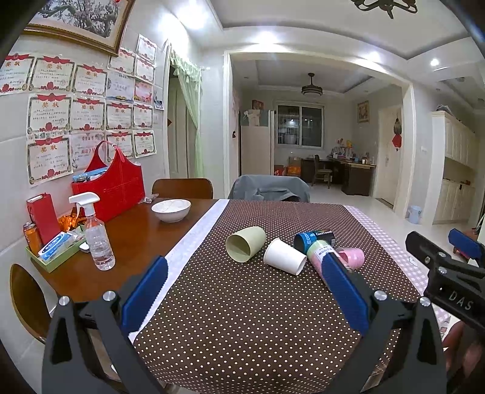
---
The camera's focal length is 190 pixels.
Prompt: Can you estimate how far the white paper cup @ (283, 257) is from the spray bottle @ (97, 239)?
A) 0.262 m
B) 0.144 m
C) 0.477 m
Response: C

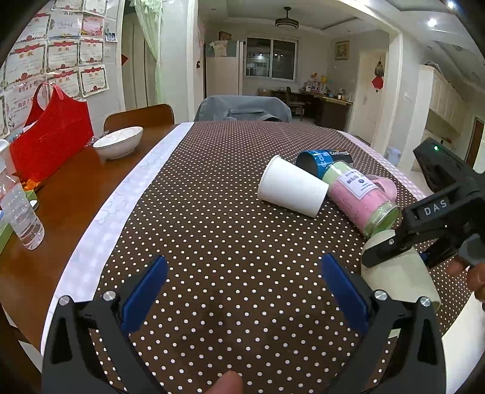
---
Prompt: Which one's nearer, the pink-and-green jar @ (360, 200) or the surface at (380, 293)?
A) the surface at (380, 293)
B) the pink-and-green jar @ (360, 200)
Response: A

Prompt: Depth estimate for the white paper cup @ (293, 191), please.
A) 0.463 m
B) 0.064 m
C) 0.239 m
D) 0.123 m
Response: C

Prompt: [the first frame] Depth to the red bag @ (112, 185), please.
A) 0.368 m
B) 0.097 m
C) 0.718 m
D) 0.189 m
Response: C

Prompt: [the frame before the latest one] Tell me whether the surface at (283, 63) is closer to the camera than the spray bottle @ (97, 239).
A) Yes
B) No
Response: B

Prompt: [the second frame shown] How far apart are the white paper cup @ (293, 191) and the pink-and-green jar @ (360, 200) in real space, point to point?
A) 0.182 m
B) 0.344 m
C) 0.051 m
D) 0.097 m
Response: D

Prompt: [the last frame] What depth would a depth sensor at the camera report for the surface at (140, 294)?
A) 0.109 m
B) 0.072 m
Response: B

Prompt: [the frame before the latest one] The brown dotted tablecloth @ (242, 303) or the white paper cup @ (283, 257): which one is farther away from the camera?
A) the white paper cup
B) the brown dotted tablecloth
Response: A

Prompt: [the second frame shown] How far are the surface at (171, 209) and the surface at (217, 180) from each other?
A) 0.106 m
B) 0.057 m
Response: A

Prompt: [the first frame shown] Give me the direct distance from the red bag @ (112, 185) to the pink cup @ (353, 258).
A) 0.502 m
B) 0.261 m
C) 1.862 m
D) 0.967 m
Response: D

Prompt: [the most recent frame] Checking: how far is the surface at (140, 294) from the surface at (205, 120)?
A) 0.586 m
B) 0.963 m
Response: B

